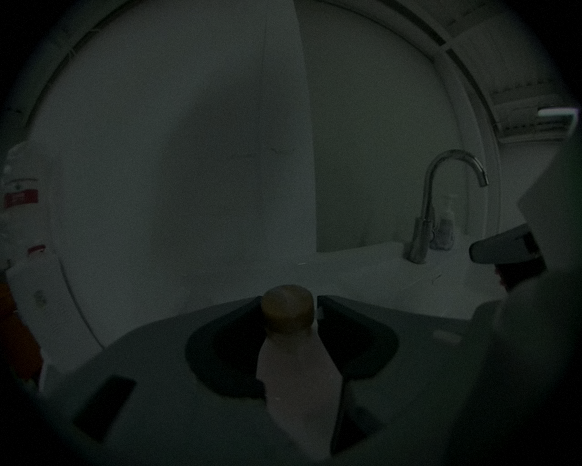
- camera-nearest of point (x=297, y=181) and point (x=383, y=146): point (x=297, y=181)
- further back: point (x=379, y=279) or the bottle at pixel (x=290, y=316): point (x=379, y=279)
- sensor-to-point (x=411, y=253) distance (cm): 27
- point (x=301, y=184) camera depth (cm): 23
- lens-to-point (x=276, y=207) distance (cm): 23
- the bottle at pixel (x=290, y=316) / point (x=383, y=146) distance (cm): 60
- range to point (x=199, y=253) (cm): 22
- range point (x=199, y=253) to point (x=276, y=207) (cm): 17
